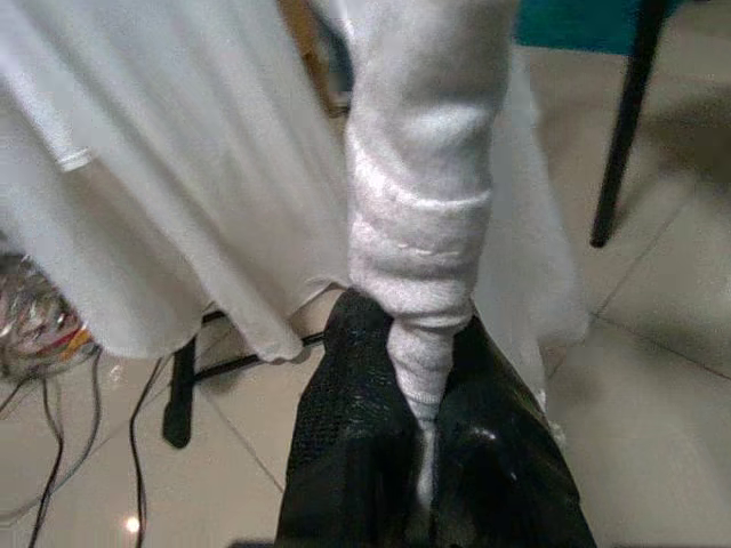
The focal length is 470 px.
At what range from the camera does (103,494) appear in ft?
2.669

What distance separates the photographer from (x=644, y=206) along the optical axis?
0.885 metres

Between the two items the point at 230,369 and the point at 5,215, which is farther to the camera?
the point at 230,369

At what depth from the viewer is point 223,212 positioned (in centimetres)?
63.2

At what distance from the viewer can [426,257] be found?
5.8cm

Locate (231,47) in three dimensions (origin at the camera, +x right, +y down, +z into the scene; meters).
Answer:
(-0.165, -0.275, 0.554)

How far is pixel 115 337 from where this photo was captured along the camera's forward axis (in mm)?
617

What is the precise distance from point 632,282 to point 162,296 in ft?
2.520

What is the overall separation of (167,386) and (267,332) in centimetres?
32.0

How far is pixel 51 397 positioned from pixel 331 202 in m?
0.761

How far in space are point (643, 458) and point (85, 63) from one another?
0.828 metres

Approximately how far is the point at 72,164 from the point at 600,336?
78.3 centimetres

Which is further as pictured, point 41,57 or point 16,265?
point 16,265

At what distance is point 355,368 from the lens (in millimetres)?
63

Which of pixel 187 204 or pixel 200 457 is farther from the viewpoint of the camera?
pixel 200 457

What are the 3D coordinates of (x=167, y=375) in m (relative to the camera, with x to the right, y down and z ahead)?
(-0.409, 0.206, 0.937)

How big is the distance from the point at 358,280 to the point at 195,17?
57.1 centimetres

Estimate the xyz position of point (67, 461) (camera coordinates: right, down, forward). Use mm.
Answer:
(-572, 358, 872)

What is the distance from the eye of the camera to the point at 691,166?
905 mm

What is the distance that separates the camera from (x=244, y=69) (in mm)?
575

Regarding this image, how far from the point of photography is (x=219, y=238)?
0.630 meters
